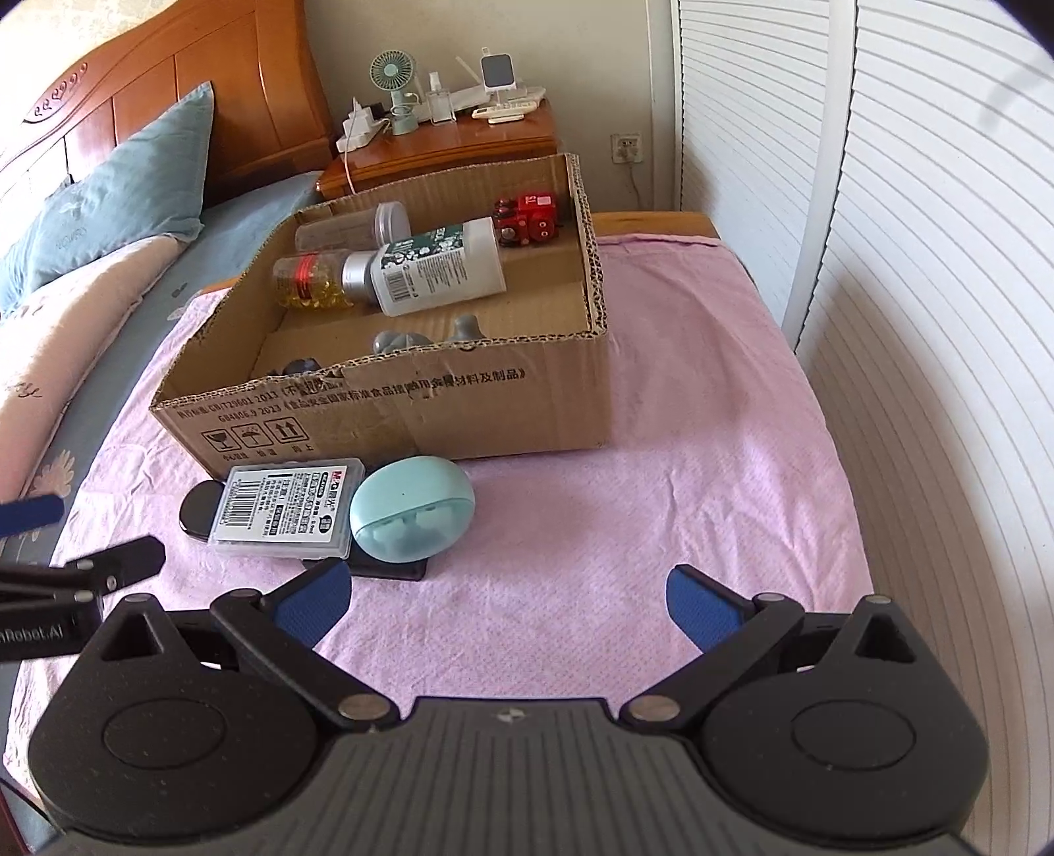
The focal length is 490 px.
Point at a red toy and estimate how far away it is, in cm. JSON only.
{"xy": [527, 218], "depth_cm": 35.2}
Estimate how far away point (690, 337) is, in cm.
29.7
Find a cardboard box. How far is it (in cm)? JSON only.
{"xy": [422, 415], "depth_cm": 23.0}
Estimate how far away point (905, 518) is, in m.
0.369
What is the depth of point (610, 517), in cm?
23.2
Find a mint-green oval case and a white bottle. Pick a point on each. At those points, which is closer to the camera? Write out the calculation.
Mint-green oval case: at (412, 508), depth: about 21.5 cm
White bottle: at (439, 267), depth: about 29.3 cm
Comparison: 21.5 < 29.3
Answer: mint-green oval case
